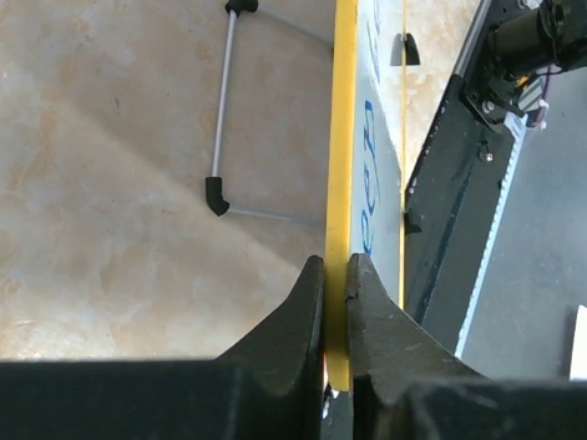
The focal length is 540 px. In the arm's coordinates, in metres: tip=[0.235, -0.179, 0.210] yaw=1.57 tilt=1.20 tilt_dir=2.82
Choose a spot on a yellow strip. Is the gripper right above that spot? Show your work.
Yellow strip: pixel (347, 18)
Spot straight below the gripper: (114, 289)
Gap right in the picture: about -0.006 m (measured in the arm's xy plane; from this camera angle, the point appears right of the landing spot)
Gap up in the picture: about 0.070 m
Picture right, in the arm's axes = (cos(yaw), sin(yaw)) = (cos(1.57), sin(1.57)) = (0.001, 1.000)
Picture up, in the arm's axes = (-sin(yaw), cos(yaw)) = (-1.000, 0.001)
Move = gap right * picture right + gap up * picture up = -0.006 * (0.001, 1.000) + 0.070 * (-1.000, 0.001) = (-0.070, -0.006) m
Target = tip + move = (0.235, -0.179) + (-0.070, -0.006) = (0.165, -0.185) m
Length of the move = sqrt((-0.070)^2 + (-0.006)^2) = 0.070 m
Lined up (within 0.02 m)? 0.070 >= 0.02, so no
